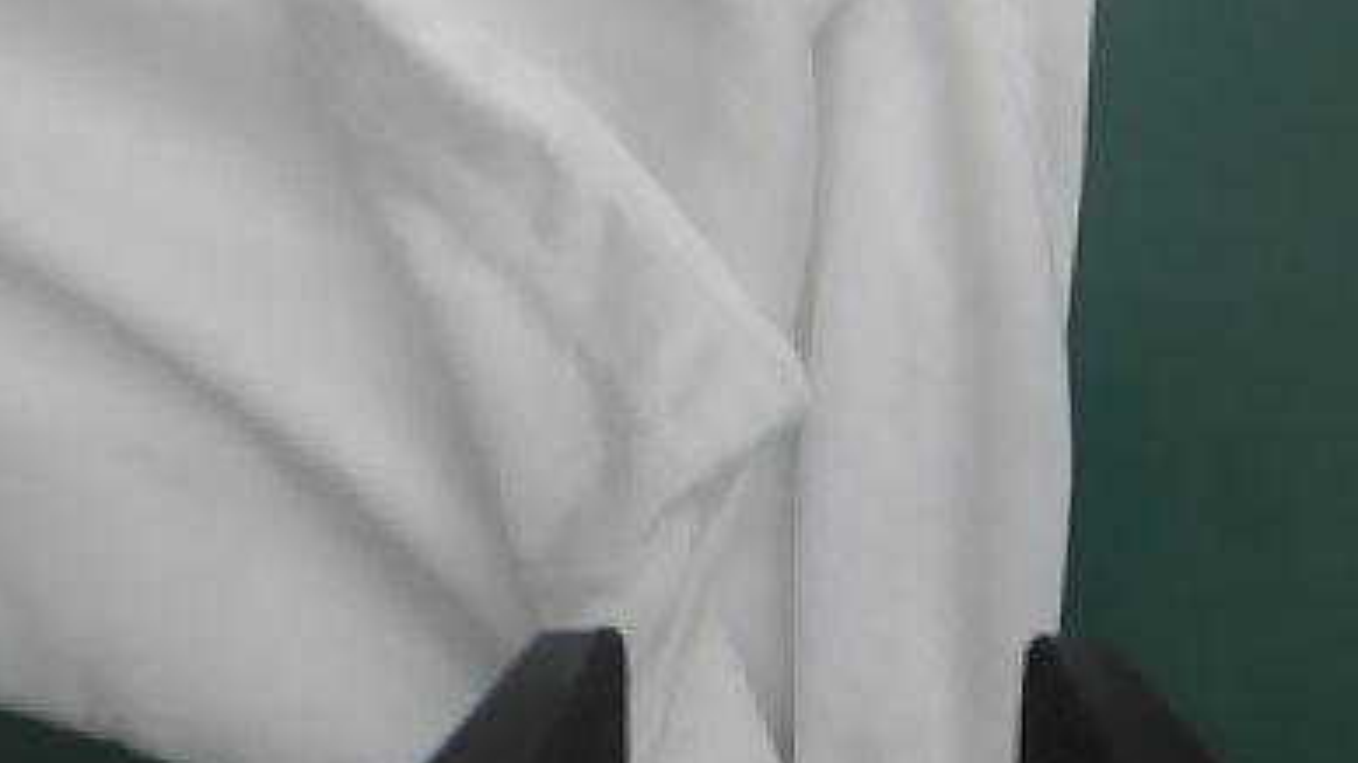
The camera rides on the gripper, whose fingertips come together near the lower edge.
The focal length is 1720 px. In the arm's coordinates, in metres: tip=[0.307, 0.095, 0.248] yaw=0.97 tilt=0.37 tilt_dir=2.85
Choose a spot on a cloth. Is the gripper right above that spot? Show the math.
Cloth: pixel (390, 68)
Going straight down, the gripper lands at: (916, 492)
Error right in the image ≈ -0.089 m
Error up in the image ≈ 0.068 m
Image right, in the arm's axes = (cos(yaw), sin(yaw)) = (cos(0.97), sin(0.97)) = (0.565, 0.825)
Image up, in the arm's axes = (-sin(yaw), cos(yaw)) = (-0.825, 0.565)
Move = error right * image right + error up * image up = -0.089 * (0.565, 0.825) + 0.068 * (-0.825, 0.565) = (-0.106, -0.035) m
Goal = tip + move = (0.307, 0.095) + (-0.106, -0.035) = (0.201, 0.060) m
Length of the move = sqrt((-0.106)^2 + (-0.035)^2) = 0.112 m
Lined up (within 0.02 m)? 0.112 >= 0.02, so no
